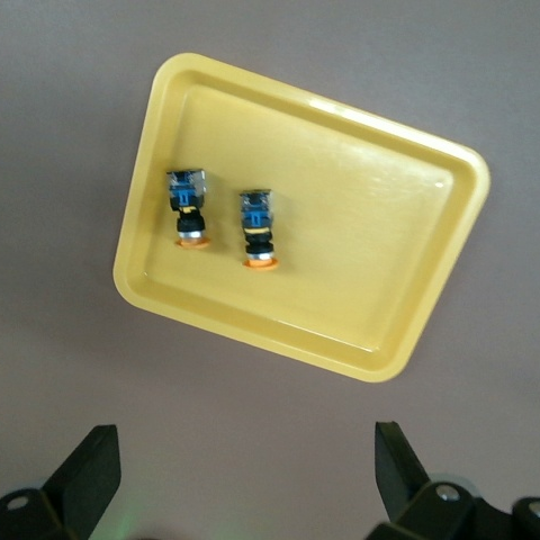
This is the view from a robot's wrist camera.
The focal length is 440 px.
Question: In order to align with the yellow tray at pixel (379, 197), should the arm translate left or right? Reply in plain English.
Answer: The yellow tray is positioned to the gripper's right.

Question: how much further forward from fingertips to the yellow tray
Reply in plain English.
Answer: In the pointing direction, the distance still to close between the jaws and the yellow tray is 11.6 inches.

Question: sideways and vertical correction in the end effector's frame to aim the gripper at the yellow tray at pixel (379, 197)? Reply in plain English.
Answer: To center the yellow tray at pixel (379, 197) on the tool axis, the gripper moves 4.7 inches to the right and 4.0 inches up.

